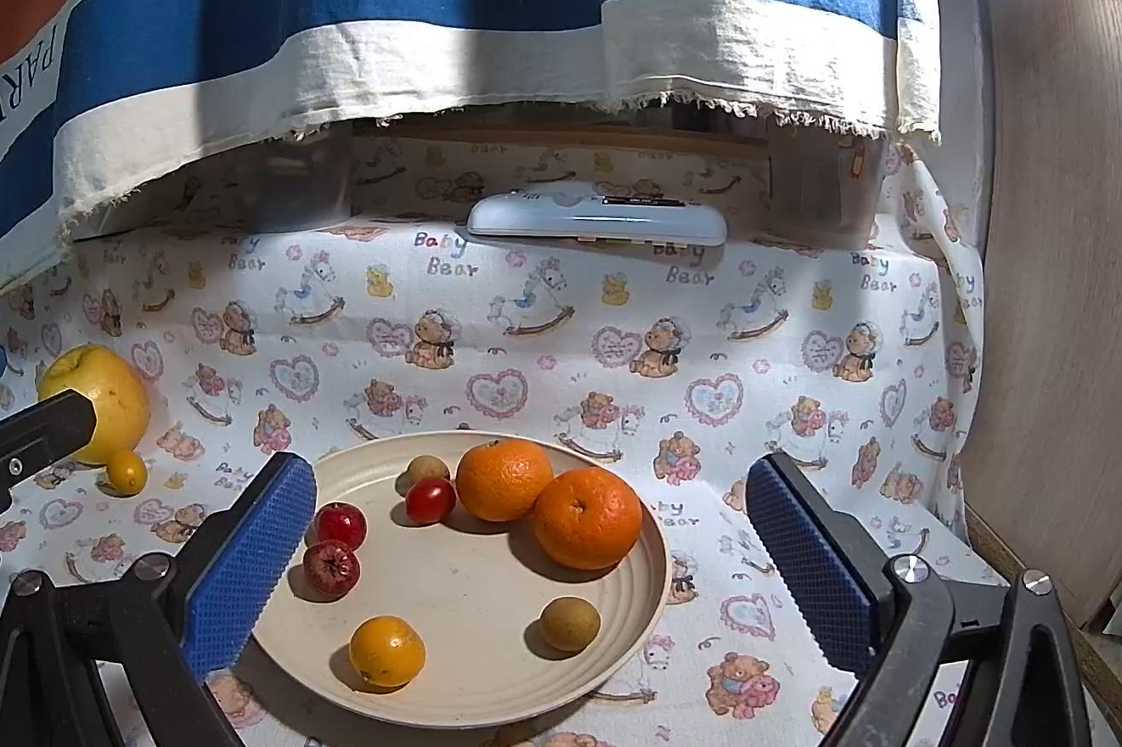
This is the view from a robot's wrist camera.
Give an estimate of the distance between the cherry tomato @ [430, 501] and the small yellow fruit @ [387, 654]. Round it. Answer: 10 cm
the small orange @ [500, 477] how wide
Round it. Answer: 5 cm
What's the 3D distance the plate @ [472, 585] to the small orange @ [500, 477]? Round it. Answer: 5 cm
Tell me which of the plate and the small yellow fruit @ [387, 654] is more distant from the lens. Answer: The plate
